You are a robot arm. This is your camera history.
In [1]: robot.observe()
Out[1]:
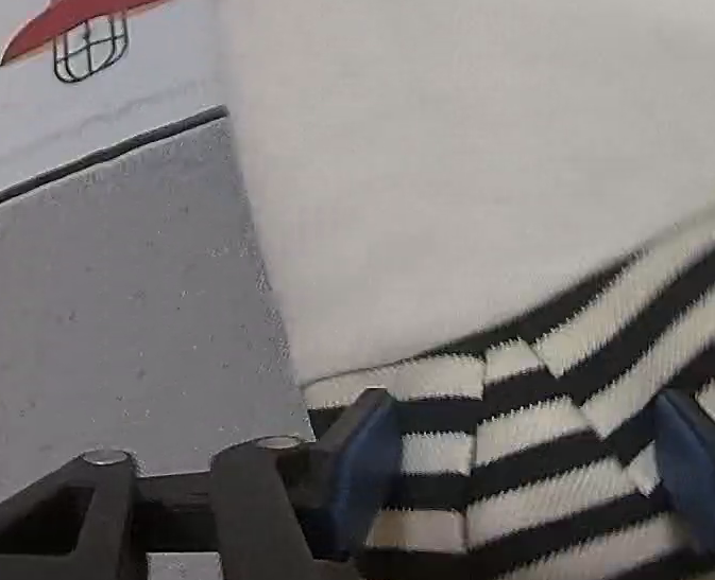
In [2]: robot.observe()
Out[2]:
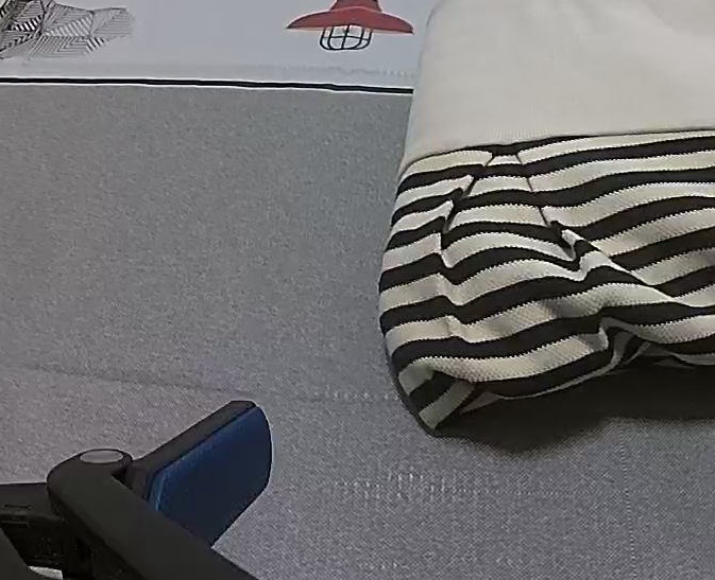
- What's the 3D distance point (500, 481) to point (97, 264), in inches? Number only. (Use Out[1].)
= 5.8
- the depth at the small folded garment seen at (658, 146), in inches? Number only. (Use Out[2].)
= 11.8
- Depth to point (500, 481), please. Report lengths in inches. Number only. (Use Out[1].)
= 5.1
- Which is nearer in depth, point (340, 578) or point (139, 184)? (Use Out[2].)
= point (340, 578)
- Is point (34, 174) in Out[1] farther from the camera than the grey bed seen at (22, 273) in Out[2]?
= Nope
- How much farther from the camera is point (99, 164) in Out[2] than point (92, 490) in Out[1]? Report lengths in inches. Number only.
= 12.8
